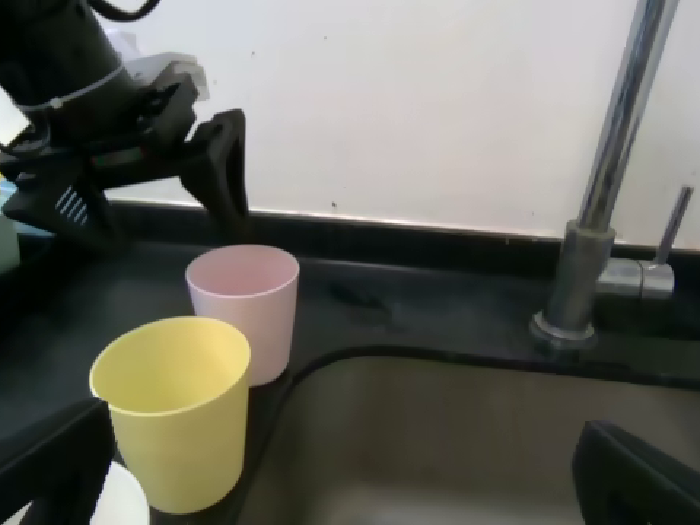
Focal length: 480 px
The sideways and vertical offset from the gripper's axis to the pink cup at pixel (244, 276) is 79 mm left and 99 mm down.
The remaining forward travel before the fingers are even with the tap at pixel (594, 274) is 261 mm.
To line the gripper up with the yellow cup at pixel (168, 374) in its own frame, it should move 103 mm left and 106 mm down.
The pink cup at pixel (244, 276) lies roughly 271 mm from the fingertips.
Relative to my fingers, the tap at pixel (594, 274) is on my right.
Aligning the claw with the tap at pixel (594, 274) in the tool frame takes 192 mm right and 107 mm down.
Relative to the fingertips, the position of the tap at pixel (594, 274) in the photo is higher.
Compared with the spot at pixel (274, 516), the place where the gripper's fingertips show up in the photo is higher.
